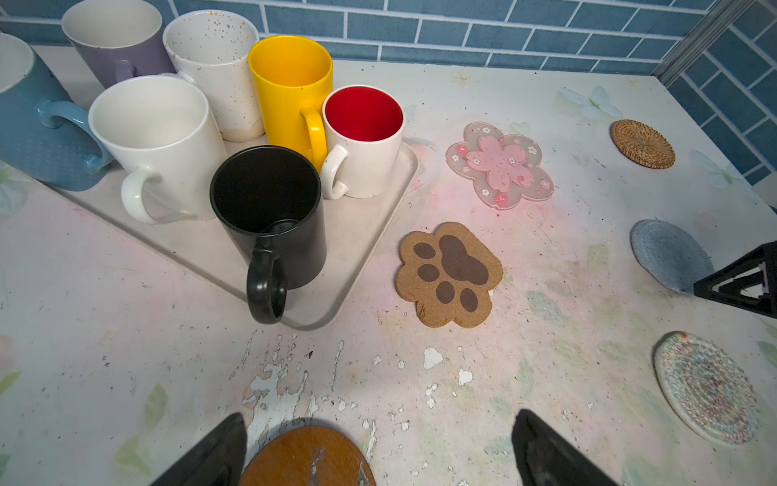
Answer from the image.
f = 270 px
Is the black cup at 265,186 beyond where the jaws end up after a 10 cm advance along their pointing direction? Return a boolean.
true

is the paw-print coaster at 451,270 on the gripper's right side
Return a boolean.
true

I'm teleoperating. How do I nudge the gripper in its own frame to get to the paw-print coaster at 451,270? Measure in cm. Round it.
right 8 cm, down 6 cm, forward 21 cm

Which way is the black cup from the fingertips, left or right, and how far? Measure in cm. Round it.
left 11 cm

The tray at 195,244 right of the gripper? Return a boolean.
false

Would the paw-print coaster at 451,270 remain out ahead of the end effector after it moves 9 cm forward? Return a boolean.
true

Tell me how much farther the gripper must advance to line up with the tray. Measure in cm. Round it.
20 cm

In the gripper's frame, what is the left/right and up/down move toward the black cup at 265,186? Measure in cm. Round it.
left 11 cm, up 3 cm

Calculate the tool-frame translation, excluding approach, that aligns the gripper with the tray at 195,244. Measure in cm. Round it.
left 19 cm, down 3 cm

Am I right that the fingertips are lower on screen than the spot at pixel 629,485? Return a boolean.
false

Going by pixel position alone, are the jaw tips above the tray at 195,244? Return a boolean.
false

